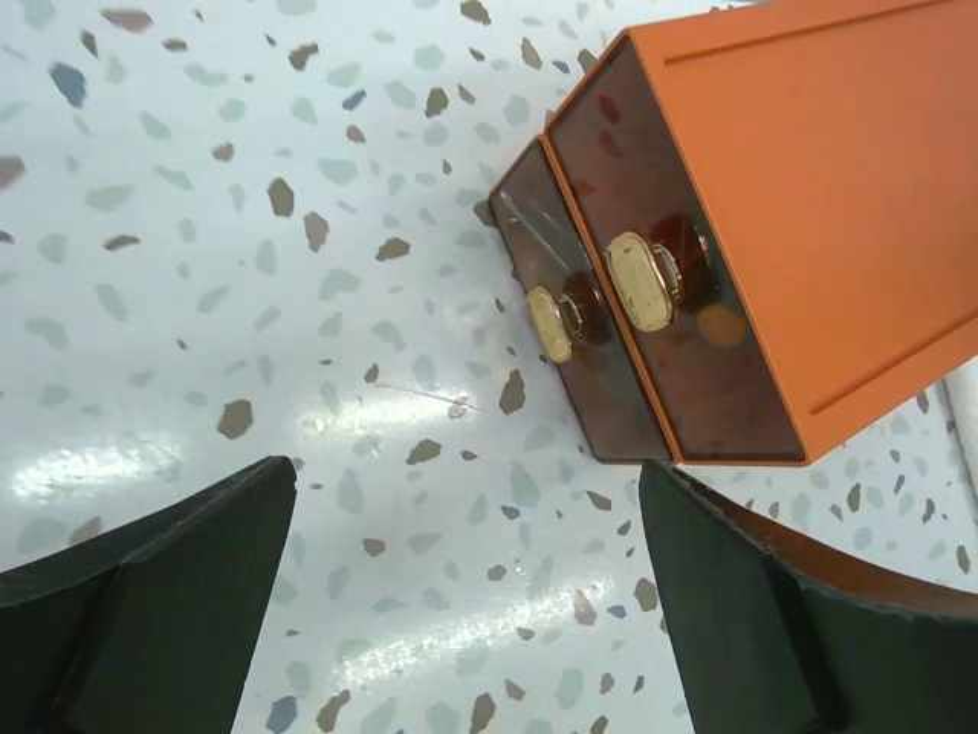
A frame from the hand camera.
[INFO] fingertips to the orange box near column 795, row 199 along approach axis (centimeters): 11.2
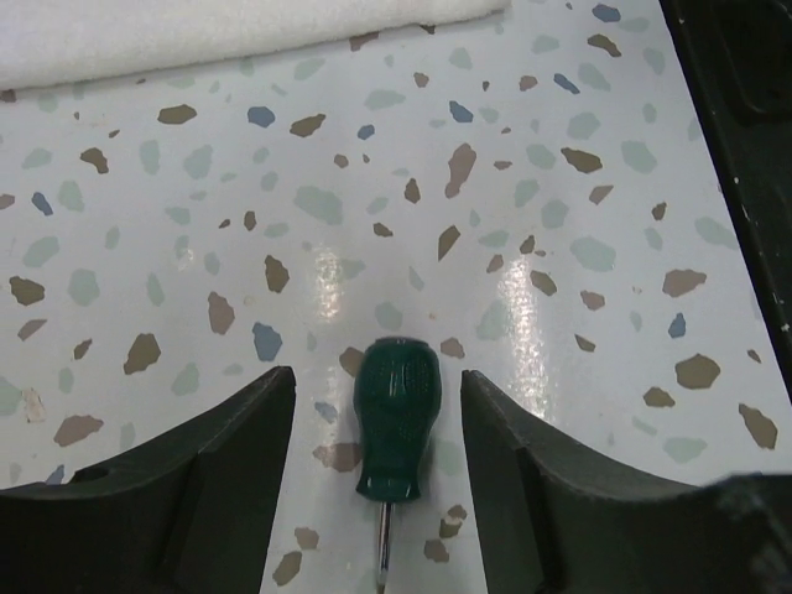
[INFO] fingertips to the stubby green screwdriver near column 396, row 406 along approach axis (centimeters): 0.8
